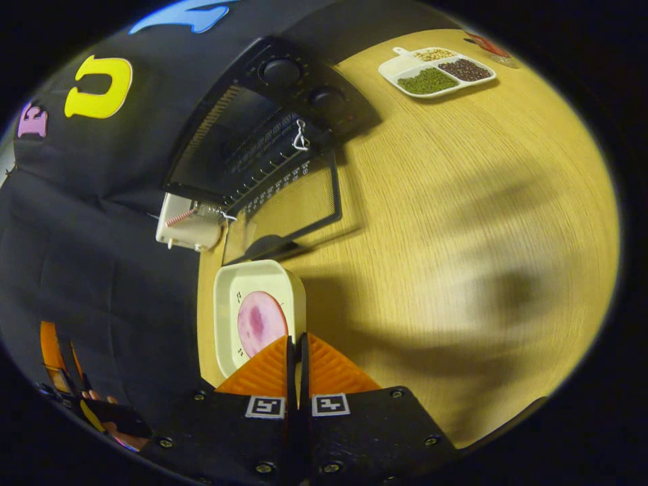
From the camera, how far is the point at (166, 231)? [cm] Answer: 39.4 cm
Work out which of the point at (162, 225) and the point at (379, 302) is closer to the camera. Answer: the point at (379, 302)
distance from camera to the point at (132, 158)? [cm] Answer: 45.9 cm
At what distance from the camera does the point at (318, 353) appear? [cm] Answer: 11.2 cm
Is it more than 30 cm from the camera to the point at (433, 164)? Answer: no
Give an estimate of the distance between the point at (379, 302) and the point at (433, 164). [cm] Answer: 15.8 cm
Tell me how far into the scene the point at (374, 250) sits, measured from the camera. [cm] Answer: 20.8 cm
